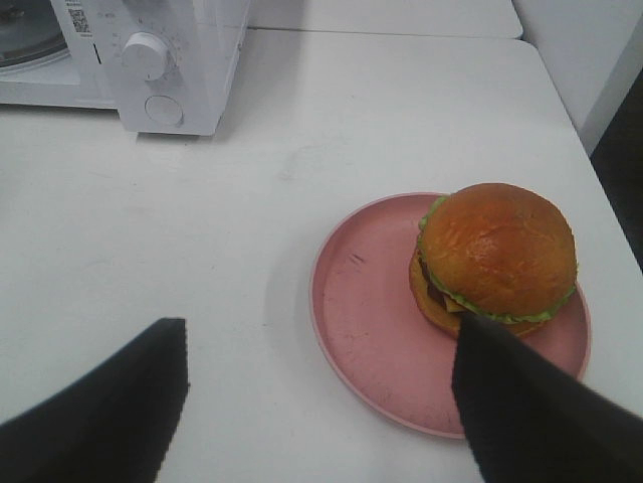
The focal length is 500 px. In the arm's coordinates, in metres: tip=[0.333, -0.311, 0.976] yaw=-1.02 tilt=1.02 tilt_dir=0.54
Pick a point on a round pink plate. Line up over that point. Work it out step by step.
Round pink plate: pixel (368, 333)
Going straight down, the gripper lands: below the picture
Error right in the picture ≈ 0.046 m
Error up in the picture ≈ 0.119 m
Picture right, in the arm's axes = (cos(yaw), sin(yaw)) = (cos(-1.02), sin(-1.02)) = (0.523, -0.852)
Picture up, in the arm's axes = (-sin(yaw), cos(yaw)) = (0.852, 0.523)
Move = error right · picture right + error up · picture up = 0.046 · (0.523, -0.852) + 0.119 · (0.852, 0.523) = (0.125, 0.023) m
Goal = tip + move = (0.333, -0.311) + (0.125, 0.023) = (0.458, -0.288) m
Length of the move = √(0.125² + 0.023²) = 0.127 m
Lined up before the move (within 0.02 m)? 0.127 ≥ 0.02, so no
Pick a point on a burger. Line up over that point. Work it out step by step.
Burger: pixel (497, 252)
Going straight down, the gripper lands: below the picture
Error right in the picture ≈ 0.118 m
Error up in the picture ≈ 0.129 m
Picture right, in the arm's axes = (cos(yaw), sin(yaw)) = (cos(-1.02), sin(-1.02)) = (0.523, -0.852)
Picture up, in the arm's axes = (-sin(yaw), cos(yaw)) = (0.852, 0.523)
Move = error right · picture right + error up · picture up = 0.118 · (0.523, -0.852) + 0.129 · (0.852, 0.523) = (0.172, -0.033) m
Goal = tip + move = (0.333, -0.311) + (0.172, -0.033) = (0.505, -0.344) m
Length of the move = √(0.172² + (-0.033)²) = 0.175 m
Lined up before the move (within 0.02 m)? 0.175 ≥ 0.02, so no
